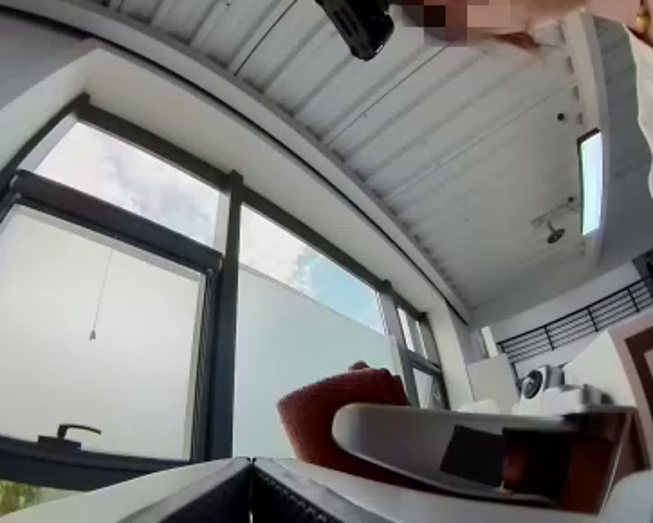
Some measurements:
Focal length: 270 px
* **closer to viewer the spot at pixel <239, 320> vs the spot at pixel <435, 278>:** The spot at pixel <239, 320>
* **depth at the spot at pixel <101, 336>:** 617mm
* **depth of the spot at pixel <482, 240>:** 2903mm
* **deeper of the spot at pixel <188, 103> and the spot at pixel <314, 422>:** The spot at pixel <188, 103>
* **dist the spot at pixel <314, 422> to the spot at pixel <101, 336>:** 837mm
